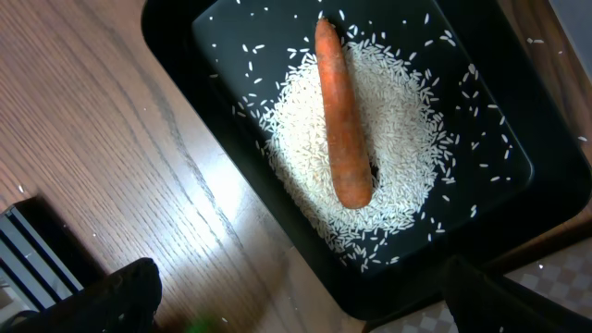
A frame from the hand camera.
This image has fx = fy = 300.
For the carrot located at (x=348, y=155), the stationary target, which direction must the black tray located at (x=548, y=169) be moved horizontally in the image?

Left

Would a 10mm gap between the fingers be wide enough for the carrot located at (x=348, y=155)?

Nope

